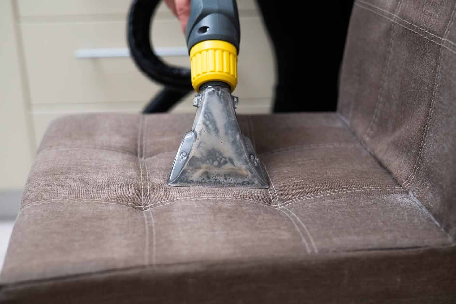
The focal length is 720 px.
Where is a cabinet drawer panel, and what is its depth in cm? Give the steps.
Location: (123, 71)
Opposite edges: (26, 62), (272, 62)
Size in pixels = 272 - 26 = 246 px
Physical size ~ 45.9 cm
Distance from the camera = focal length * physical size / size in pixels = 720 * 45.9 / 246 = 134.3 cm
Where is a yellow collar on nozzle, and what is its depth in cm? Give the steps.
Location: (214, 63)
Opposite edges: (190, 62), (237, 64)
Size in pixels = sqrt((237 - 190)**2 + (64 - 62)**2) = 47 px
Physical size ~ 5.2 cm
Distance from the camera = focal length * physical size / size in pixels = 720 * 5.2 / 47 = 79.7 cm
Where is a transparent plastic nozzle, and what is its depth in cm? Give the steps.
Location: (216, 147)
Opposite edges: (209, 86), (220, 186)
Size in pixels = sqrt((220 - 209)**2 + (186 - 86)**2) = 101 px
Physical size ~ 11.4 cm
Distance from the camera = focal length * physical size / size in pixels = 720 * 11.4 / 101 = 81.3 cm
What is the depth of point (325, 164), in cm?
87.2
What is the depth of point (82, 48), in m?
1.33
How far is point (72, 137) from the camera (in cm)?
93.3
